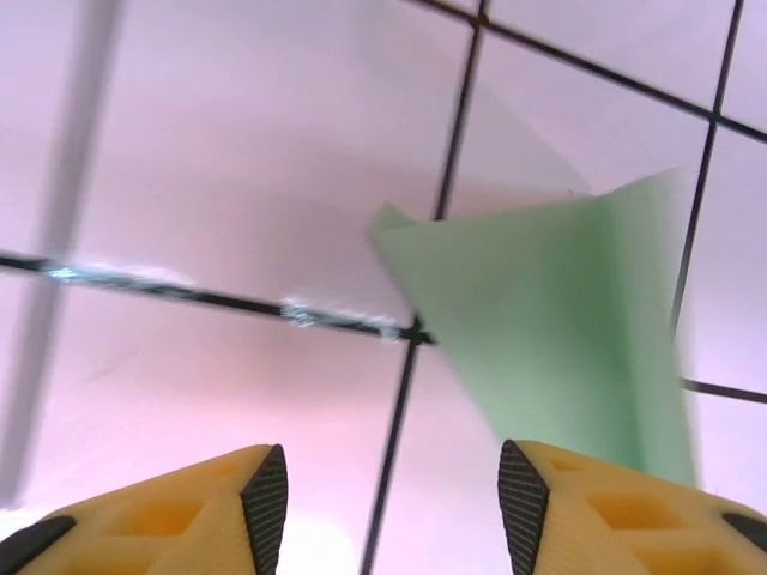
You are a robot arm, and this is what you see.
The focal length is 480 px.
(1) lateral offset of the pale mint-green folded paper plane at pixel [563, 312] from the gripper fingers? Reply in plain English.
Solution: The horizontal offset in the image from the tool tip to the pale mint-green folded paper plane at pixel [563, 312] is 6.0 cm to the right.
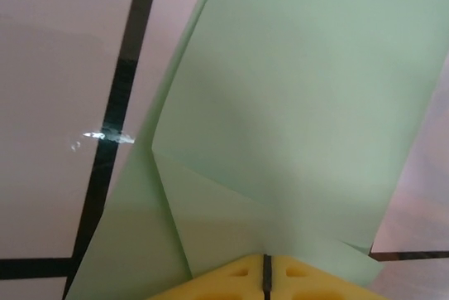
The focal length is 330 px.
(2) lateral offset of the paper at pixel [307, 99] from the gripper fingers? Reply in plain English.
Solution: The horizontal offset in the image from the tool tip to the paper at pixel [307, 99] is 1.1 cm to the right.
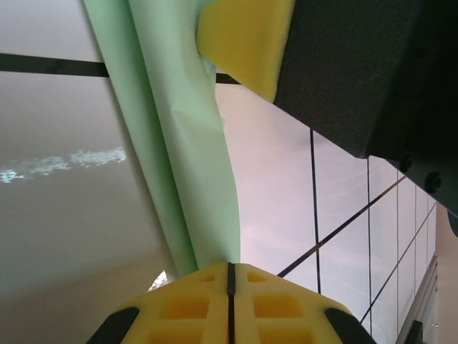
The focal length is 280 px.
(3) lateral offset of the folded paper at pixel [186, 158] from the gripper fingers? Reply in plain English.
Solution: The horizontal offset in the image from the tool tip to the folded paper at pixel [186, 158] is 1.5 cm to the left.
